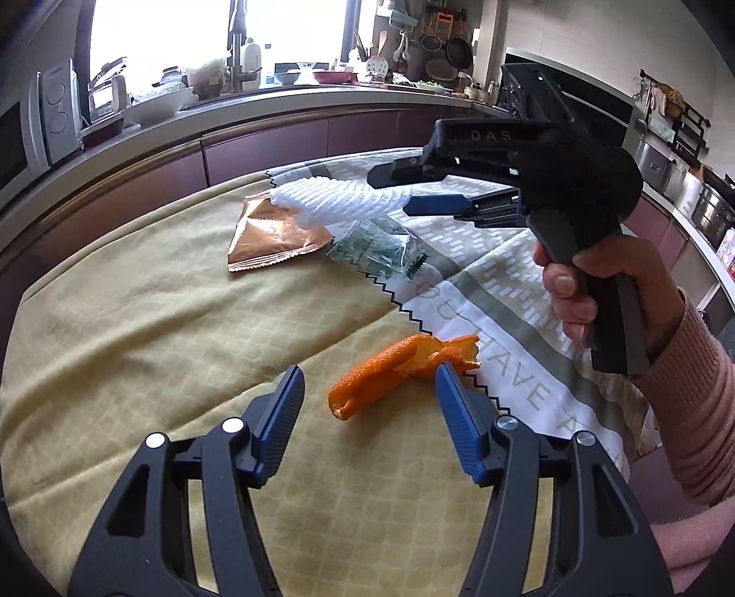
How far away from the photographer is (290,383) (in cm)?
10.6

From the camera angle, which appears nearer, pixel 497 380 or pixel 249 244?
pixel 497 380

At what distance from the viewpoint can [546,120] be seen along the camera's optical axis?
11.7 centimetres

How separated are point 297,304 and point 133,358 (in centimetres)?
11.8

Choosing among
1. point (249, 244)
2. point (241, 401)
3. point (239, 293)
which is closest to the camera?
point (241, 401)

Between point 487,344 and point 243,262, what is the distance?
18.3 centimetres

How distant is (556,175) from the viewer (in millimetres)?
115

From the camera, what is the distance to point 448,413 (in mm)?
101

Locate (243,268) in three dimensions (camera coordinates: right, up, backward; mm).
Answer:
(-95, 21, -195)

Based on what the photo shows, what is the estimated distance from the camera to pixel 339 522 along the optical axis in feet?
0.303

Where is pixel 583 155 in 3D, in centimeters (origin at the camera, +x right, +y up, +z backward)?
(10.9, 7.2, -10.0)

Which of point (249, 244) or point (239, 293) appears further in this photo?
point (249, 244)

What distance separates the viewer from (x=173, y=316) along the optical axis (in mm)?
154

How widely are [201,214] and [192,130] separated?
11.67 inches

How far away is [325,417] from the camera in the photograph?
12.8 cm

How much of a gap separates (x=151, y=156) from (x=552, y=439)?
0.595 m

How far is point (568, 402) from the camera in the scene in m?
0.141

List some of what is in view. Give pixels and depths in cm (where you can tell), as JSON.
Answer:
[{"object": "copper foil pouch", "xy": [270, 234], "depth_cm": 21.5}, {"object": "yellow tablecloth", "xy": [137, 331], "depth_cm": 13.8}, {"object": "clear green-printed wrapper", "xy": [381, 252]}, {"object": "kitchen counter", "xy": [276, 105], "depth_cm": 48.0}, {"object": "orange peel", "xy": [400, 367], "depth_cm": 14.0}, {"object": "white foam fruit net", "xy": [340, 201]}]
